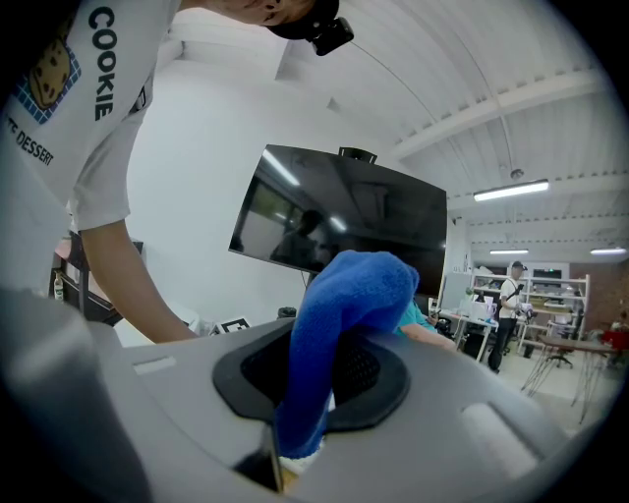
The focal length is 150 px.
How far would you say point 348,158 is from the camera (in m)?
0.800

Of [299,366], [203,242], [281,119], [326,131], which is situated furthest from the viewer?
[326,131]

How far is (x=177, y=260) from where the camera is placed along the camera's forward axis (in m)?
0.884

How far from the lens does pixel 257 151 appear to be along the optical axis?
1.132 meters

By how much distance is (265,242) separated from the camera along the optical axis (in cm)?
74.1

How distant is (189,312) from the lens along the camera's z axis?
823 millimetres

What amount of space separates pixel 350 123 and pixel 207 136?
159.6cm

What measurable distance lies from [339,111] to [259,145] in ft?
3.966

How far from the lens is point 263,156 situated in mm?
801

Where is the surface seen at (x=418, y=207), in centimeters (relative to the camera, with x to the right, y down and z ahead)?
(61.5, -23.4, 76.2)

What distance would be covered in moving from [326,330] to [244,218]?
0.810m

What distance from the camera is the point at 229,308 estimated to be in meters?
0.999

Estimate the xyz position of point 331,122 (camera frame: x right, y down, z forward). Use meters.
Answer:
(0.197, -1.446, 1.411)

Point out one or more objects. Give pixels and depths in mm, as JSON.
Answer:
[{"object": "cloth", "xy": [345, 305], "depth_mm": 74}]

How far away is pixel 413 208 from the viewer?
2.496 feet

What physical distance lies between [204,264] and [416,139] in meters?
2.637

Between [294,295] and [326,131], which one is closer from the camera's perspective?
[294,295]

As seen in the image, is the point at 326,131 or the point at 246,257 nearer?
the point at 246,257
